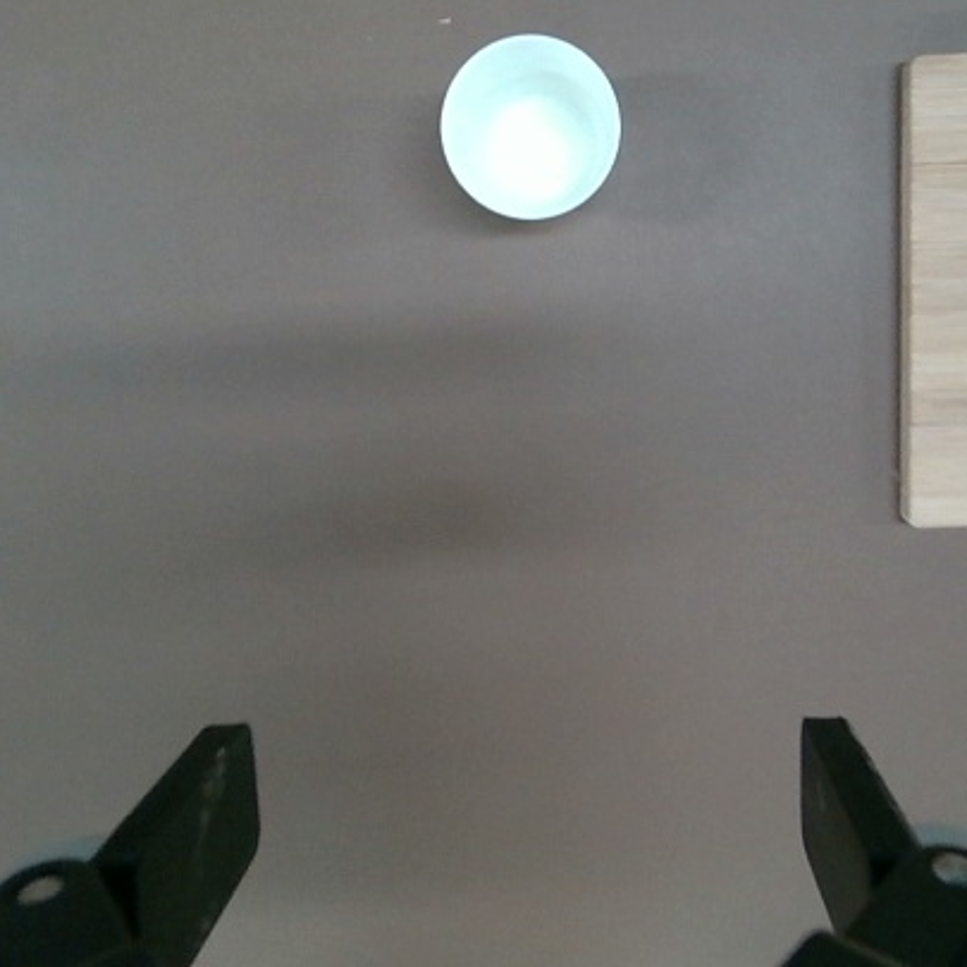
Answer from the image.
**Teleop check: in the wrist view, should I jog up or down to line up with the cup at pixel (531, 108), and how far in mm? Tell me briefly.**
Moving 165 millimeters up aligns it.

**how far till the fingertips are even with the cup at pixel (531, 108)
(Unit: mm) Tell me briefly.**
The cup at pixel (531, 108) is 302 millimeters ahead.

